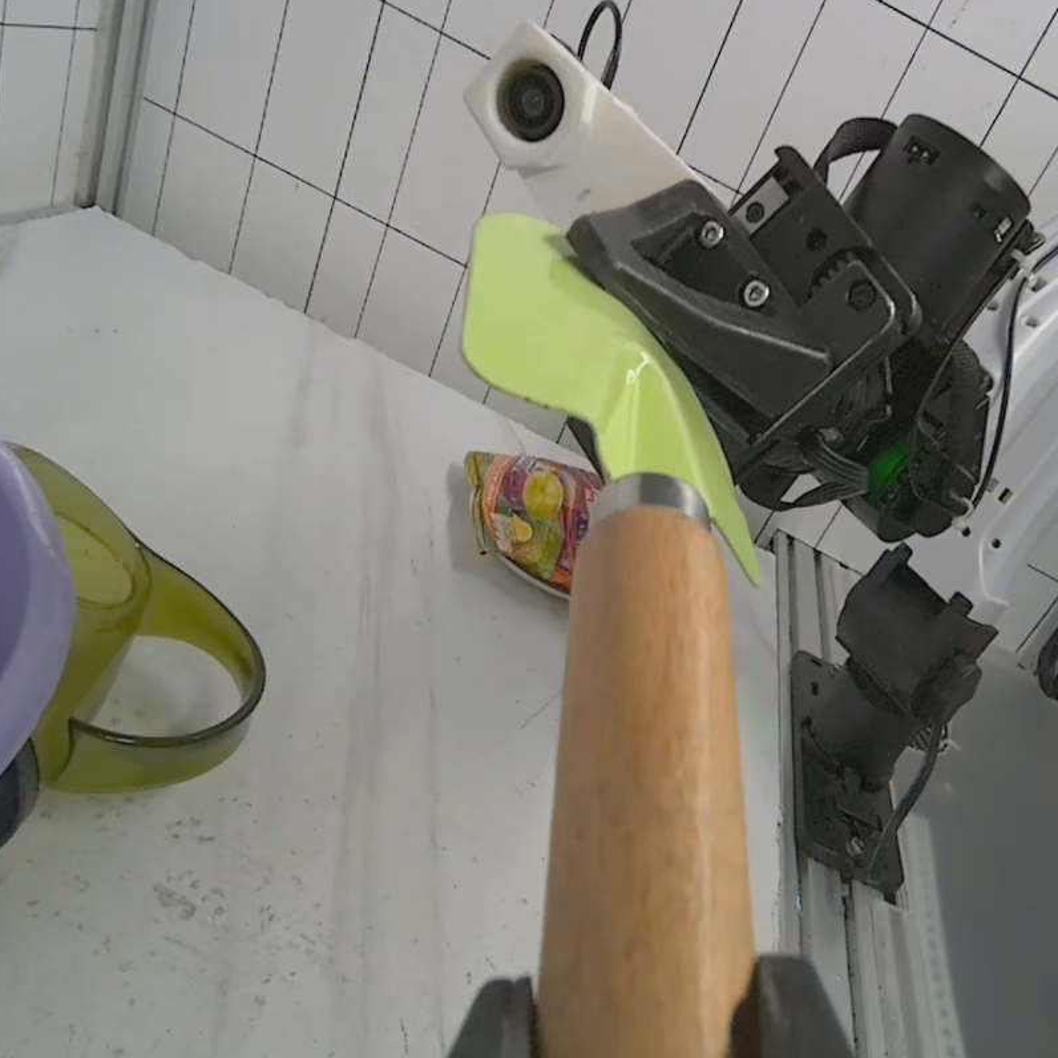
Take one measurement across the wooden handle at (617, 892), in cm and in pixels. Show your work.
Physical size ≈ 2.2 cm
Endpoints: (546, 892), (748, 892)
Size in pixels = 748 - 546 = 202 px
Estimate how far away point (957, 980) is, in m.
0.50
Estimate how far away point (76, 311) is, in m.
0.65
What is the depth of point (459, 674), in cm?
52.0
